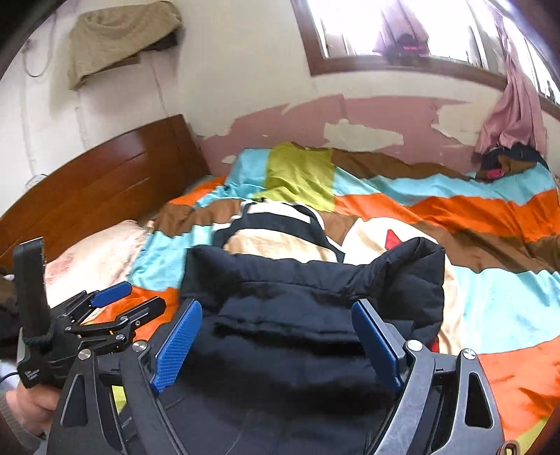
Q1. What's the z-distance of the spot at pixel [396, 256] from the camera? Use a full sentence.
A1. The distance between the lens and the spot at pixel [396, 256] is 30.3 cm.

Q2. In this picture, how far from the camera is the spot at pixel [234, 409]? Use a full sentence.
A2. The camera sees the spot at pixel [234, 409] at a depth of 26.2 cm.

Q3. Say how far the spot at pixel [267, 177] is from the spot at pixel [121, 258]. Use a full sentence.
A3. Measured point to point, the spot at pixel [267, 177] and the spot at pixel [121, 258] are 63.0 cm apart.

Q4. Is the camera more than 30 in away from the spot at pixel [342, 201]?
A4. Nope.

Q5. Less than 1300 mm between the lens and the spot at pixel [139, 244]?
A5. Yep.

